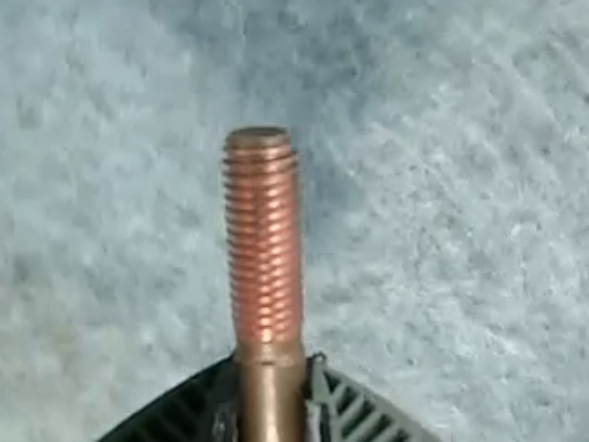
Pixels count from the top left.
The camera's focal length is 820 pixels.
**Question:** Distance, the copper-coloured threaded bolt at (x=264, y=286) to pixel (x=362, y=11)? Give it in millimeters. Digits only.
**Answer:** 59

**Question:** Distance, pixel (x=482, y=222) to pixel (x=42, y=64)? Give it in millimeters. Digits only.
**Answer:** 90

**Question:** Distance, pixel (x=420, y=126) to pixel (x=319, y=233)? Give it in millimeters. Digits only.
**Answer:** 28

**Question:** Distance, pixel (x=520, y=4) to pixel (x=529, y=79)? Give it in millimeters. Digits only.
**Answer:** 14

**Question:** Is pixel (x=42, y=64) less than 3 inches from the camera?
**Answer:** nope

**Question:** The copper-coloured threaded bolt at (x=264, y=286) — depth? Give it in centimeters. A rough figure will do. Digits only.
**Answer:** 12

